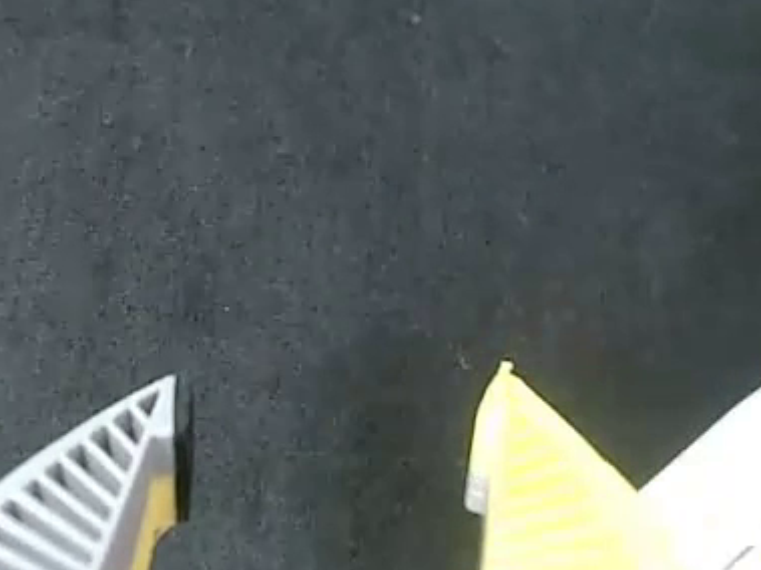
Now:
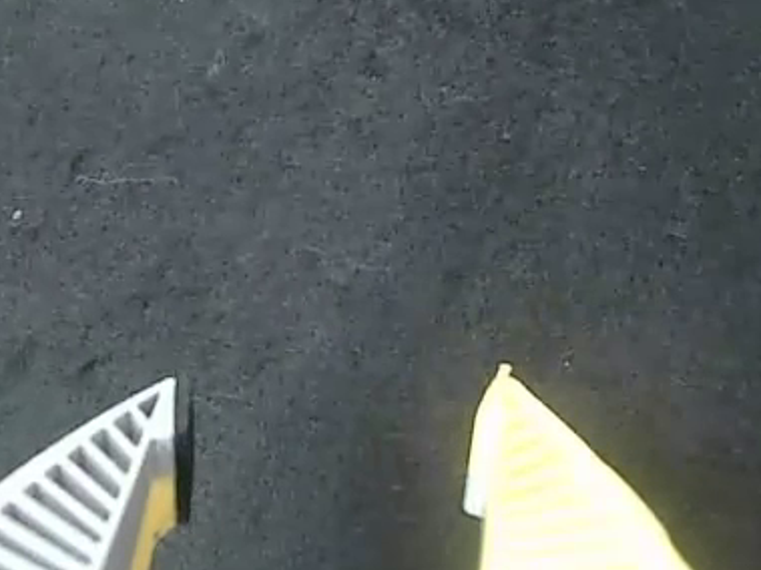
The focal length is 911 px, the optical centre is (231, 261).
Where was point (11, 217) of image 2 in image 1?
out of view
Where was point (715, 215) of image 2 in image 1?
[313, 123]
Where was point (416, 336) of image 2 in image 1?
[90, 337]
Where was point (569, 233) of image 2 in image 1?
[194, 189]
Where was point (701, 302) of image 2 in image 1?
[325, 205]
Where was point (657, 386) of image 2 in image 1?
[310, 296]
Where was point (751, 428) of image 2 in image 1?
[399, 301]
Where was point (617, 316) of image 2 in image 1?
[257, 247]
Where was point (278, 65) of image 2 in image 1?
out of view
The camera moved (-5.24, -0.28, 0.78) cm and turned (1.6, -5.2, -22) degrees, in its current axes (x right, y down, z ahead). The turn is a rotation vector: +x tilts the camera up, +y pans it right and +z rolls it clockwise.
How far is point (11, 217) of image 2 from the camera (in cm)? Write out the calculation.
Match in image 1: out of view, so can't triangulate
Estimated depth: about 19.0 cm
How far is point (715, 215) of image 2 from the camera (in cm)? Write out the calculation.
Match in image 1: (313, 123)
Lens distortion: small
Corrected for the turn = (313, 123) rotated by (-1.6, 5.2, 22) degrees = (437, 203)
Parallax in x = 437 - 715 = -278 px
Pixels from centre = 437 - 231 = 206 px
Depth = (focal length * move right - pixels from centre * move ahead) / parallax = (911 * (-5.24) - 206 * 0.78) / (-278) = (-4773.64 - 160.68) / (-278) = -4934.32 / (-278) = 17.7 cm
